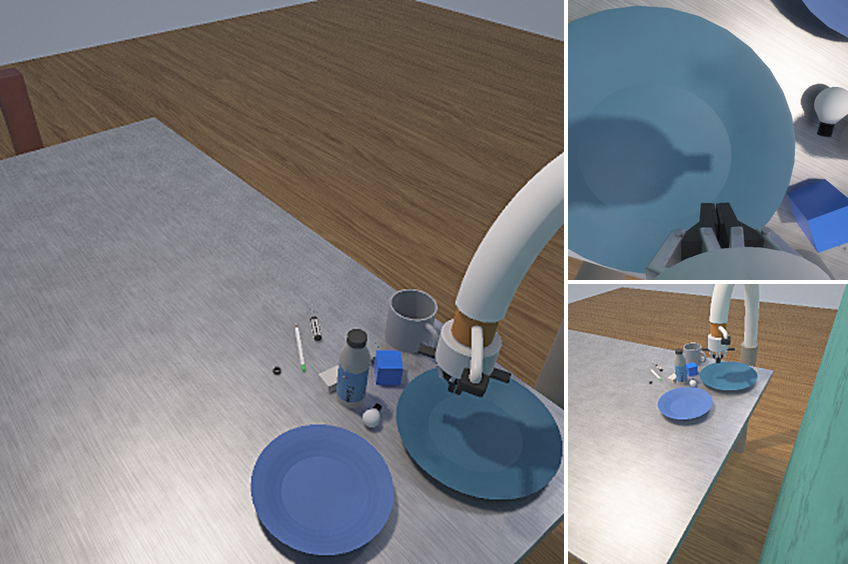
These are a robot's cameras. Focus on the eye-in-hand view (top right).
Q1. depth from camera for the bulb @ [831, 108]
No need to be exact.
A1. 0.18 m

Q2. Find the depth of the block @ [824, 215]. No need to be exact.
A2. 0.20 m

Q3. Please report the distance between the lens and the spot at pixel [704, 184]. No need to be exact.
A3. 0.22 m

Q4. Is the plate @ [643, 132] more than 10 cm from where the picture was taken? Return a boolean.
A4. true

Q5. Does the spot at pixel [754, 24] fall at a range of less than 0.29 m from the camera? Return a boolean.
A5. true

